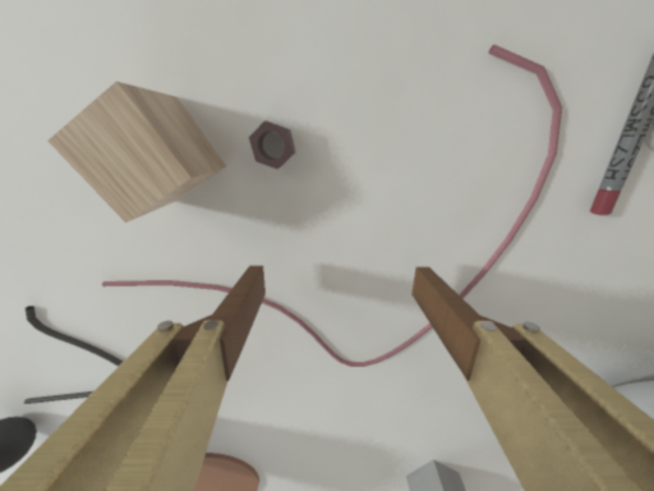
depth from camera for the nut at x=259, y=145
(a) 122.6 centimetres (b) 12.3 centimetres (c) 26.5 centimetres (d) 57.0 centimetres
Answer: b
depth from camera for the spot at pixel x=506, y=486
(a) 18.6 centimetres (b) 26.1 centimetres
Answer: b
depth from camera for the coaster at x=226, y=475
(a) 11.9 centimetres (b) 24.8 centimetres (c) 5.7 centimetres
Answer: b
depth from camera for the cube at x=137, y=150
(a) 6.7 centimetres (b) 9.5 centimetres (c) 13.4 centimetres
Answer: b
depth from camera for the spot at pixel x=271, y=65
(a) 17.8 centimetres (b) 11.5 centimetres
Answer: b
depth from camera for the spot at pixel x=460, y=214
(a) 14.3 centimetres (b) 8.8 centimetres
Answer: a
